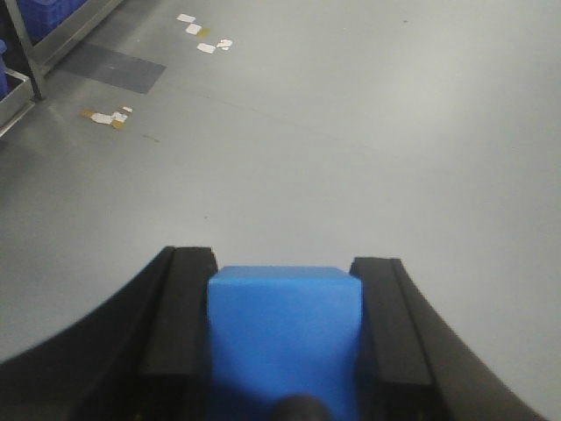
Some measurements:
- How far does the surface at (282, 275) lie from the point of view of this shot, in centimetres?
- 10.3 centimetres.
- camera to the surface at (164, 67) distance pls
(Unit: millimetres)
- 1586 millimetres.
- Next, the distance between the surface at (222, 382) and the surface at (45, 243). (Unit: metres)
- 1.219 metres.
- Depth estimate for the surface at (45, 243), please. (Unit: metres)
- 1.160 metres.
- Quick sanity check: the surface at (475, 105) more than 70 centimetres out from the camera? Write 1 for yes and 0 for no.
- 1
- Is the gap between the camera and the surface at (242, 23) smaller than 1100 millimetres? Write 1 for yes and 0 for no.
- 0
